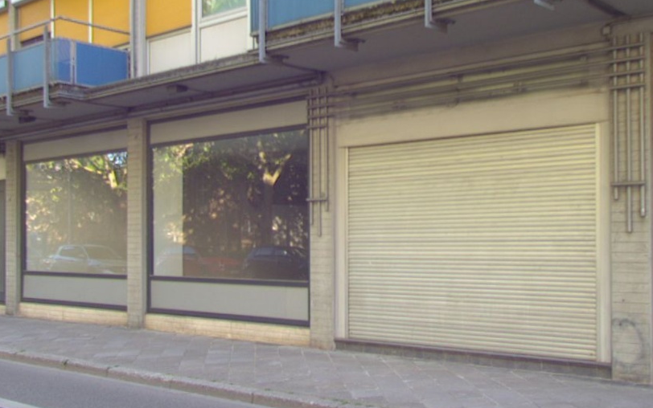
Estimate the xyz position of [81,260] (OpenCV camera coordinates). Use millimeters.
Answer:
(-5141, 1157, 16603)

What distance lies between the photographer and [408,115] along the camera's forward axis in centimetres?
984

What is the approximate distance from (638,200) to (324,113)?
416 cm

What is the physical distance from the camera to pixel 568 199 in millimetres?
8538

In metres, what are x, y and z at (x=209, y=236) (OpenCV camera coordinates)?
(-2.85, 0.78, 19.43)

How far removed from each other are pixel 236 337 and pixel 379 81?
4192mm

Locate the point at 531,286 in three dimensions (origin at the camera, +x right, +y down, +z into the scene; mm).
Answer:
(2226, 872, 8771)

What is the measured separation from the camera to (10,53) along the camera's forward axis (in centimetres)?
1308

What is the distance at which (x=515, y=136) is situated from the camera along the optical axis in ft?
29.4

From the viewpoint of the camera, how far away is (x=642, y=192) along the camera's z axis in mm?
7986

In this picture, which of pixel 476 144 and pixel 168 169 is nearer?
pixel 476 144

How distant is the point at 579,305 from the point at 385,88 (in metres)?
3.46

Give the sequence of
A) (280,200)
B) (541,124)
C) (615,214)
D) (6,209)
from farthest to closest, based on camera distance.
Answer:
1. (280,200)
2. (6,209)
3. (541,124)
4. (615,214)

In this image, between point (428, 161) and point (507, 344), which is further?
point (428, 161)

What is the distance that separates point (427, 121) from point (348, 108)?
121 centimetres

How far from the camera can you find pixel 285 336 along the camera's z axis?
11.0 meters

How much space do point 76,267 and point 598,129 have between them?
38.0 ft

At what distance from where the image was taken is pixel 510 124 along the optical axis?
8995 millimetres

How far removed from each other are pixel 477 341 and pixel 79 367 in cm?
495

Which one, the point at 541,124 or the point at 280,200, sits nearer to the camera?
the point at 541,124

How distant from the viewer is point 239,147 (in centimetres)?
1311

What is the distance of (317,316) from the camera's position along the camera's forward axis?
10.5 m

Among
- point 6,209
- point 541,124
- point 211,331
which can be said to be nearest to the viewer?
point 541,124
